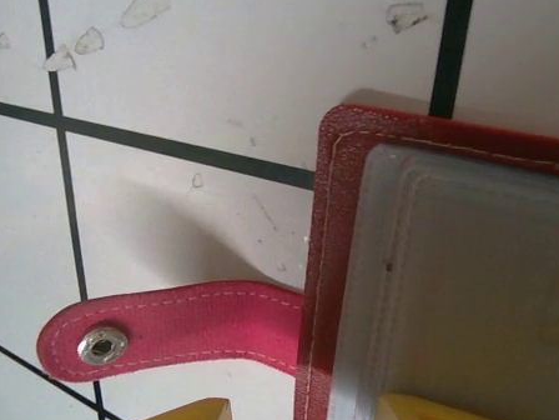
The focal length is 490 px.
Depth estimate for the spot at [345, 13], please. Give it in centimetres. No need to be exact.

About 8 cm from the camera.

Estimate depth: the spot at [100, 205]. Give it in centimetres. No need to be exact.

13 cm.

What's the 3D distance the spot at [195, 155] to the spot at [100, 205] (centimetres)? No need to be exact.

4 cm

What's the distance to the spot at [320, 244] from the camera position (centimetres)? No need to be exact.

Around 9 cm.

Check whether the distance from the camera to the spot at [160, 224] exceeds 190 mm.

no

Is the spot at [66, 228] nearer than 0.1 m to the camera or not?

no

